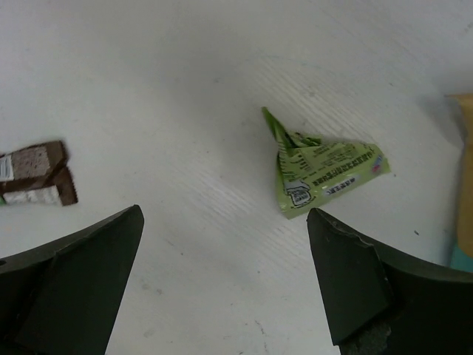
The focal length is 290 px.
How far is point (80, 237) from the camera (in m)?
0.099
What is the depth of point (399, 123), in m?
0.216
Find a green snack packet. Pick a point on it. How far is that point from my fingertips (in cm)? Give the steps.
Where the fingertips would meet: at (224, 214), depth ≈ 14.9 cm
Green snack packet: at (315, 171), depth ≈ 21.0 cm
Forward = object depth − fingertip depth = 21.0 − 14.9 = 6.1 cm
Right of the fingertips ≈ 6.4 cm
Down from the fingertips ≈ -2.4 cm
Total distance = √(forward² + right² + down²) = √(6.1² + 6.4² + (-2.4)²) = 9.2 cm
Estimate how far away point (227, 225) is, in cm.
25.5
